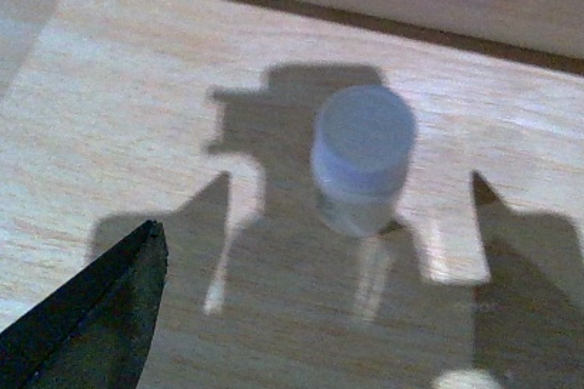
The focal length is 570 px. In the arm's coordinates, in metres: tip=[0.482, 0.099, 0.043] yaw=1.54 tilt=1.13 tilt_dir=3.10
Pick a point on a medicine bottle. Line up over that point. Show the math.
Medicine bottle: pixel (361, 159)
Going straight down, the gripper lands at: (367, 348)
Error right in the image: about -0.004 m
Error up in the image: about 0.031 m
Image right, in the arm's axes = (cos(yaw), sin(yaw)) = (cos(1.54), sin(1.54)) = (0.031, 1.000)
Image up, in the arm's axes = (-sin(yaw), cos(yaw)) = (-1.000, 0.031)
Move = error right * image right + error up * image up = -0.004 * (0.031, 1.000) + 0.031 * (-1.000, 0.031) = (-0.031, -0.003) m
New position = tip + move = (0.482, 0.099) + (-0.031, -0.003) = (0.451, 0.096) m
Distance to move = sqrt((-0.031)^2 + (-0.003)^2) = 0.031 m
Lined up to begin with (within 0.02 m)? 0.031 >= 0.02, so no
